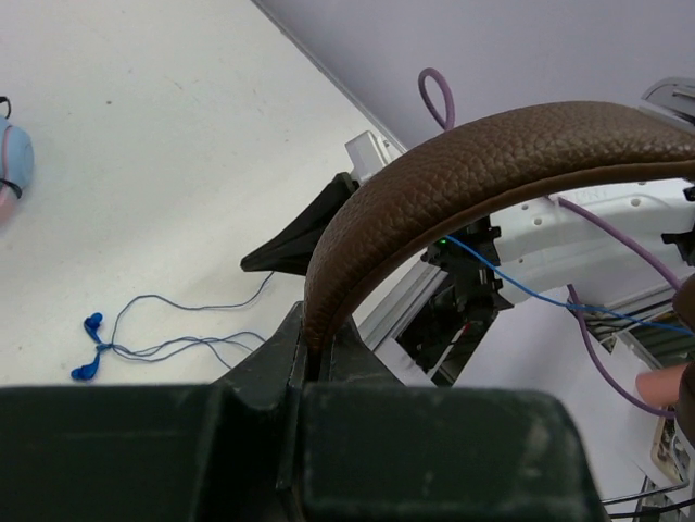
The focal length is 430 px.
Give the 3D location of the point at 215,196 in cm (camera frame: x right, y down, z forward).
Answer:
(-17.9, -9.9, 61.5)

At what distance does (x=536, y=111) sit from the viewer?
0.286 ft

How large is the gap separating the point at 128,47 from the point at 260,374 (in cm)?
75.4

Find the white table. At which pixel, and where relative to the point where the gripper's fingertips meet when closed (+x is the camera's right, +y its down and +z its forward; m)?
(131, 131), offset (-0.291, -0.208, 0.454)

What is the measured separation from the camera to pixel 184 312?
0.526 meters

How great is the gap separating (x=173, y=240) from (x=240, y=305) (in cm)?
12.2

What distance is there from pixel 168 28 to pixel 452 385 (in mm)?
748

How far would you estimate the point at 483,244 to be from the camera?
44.9cm

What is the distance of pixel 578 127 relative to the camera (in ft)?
0.262

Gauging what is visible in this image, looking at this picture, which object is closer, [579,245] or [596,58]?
[579,245]

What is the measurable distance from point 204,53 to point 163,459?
2.690 feet

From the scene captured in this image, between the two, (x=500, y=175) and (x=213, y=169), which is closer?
(x=500, y=175)

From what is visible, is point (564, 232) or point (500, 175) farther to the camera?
point (564, 232)

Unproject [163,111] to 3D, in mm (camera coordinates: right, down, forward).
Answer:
(-266, -232, 640)

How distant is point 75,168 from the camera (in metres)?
0.546

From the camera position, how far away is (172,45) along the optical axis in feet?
2.308

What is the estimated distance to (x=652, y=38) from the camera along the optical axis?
580 mm

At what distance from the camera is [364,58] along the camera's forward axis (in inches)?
33.00
